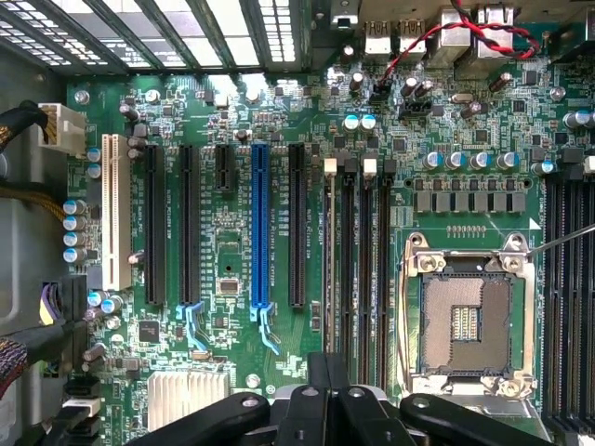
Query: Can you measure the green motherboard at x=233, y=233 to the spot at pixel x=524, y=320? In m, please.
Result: roughly 0.173 metres
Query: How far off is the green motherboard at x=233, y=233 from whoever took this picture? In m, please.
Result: roughly 0.212 metres
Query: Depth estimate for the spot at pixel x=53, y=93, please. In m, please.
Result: roughly 0.210 metres
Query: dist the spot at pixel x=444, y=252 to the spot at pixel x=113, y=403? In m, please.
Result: roughly 0.213 metres
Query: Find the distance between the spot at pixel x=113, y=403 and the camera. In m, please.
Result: roughly 0.216 metres
